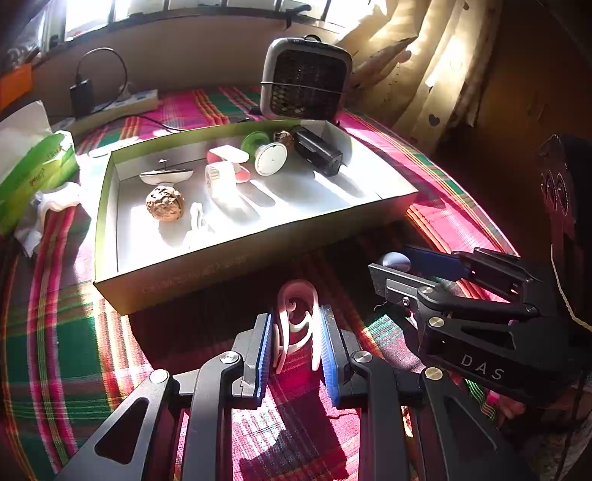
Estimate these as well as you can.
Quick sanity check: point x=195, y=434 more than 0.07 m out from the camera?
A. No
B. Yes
A
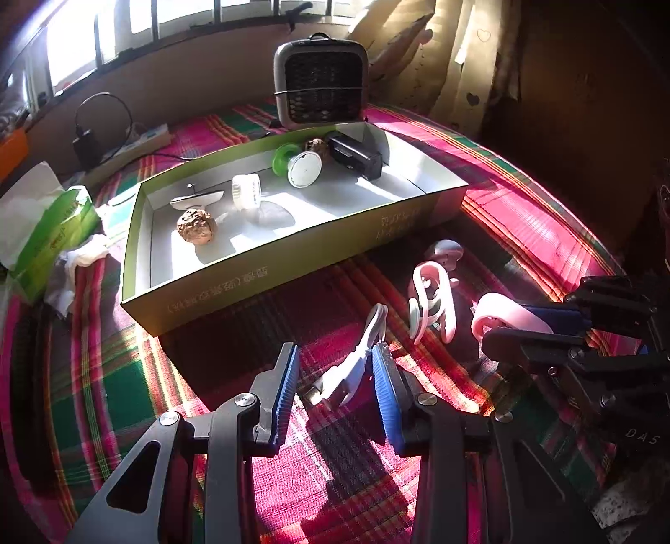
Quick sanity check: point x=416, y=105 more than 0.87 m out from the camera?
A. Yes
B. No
B
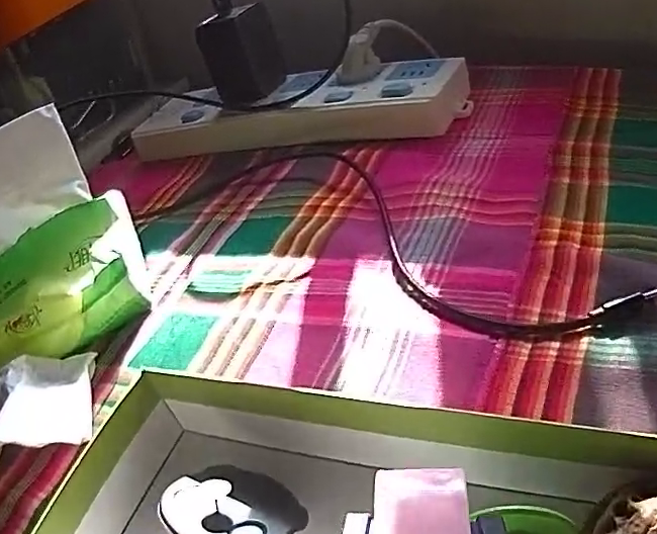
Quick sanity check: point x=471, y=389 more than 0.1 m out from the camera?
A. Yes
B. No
A
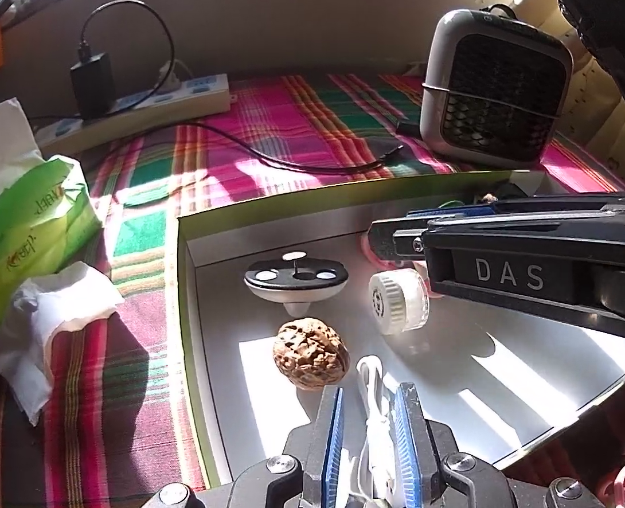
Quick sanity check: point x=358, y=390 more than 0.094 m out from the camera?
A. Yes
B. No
A
